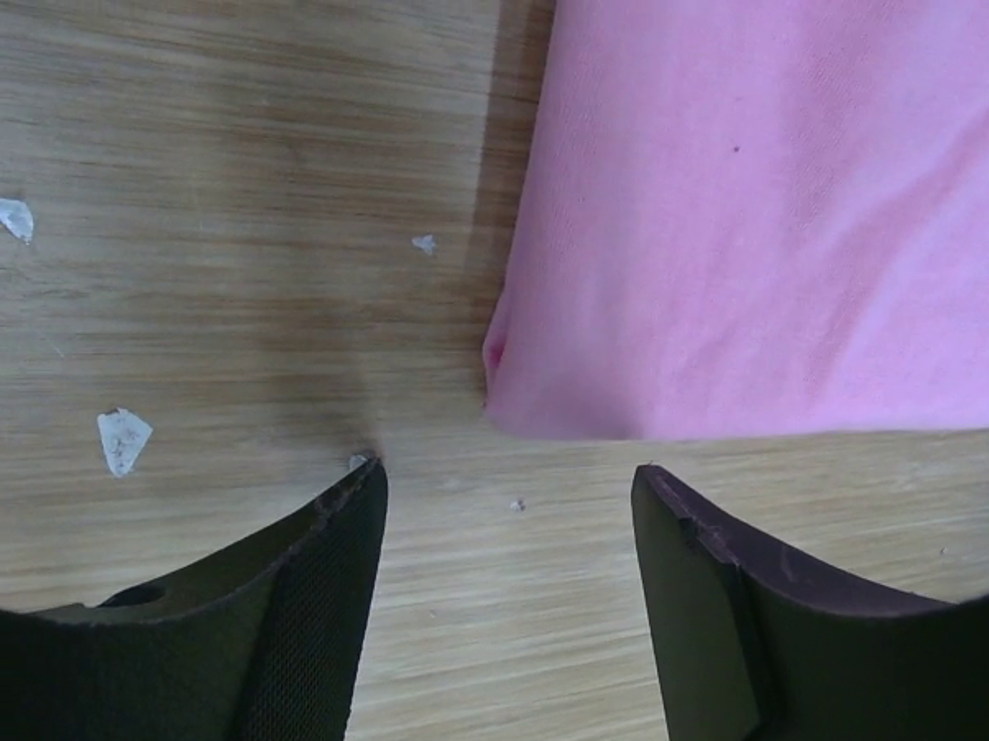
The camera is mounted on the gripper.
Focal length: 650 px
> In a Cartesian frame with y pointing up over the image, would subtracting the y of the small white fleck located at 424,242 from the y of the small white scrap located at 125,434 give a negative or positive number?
negative
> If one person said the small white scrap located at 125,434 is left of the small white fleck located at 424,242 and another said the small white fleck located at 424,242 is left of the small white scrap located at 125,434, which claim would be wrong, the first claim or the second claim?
the second claim
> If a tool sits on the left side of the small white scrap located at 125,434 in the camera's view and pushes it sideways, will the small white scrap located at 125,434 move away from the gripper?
no
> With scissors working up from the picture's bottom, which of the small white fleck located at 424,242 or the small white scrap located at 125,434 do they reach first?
the small white scrap
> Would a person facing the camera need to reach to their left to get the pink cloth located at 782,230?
yes
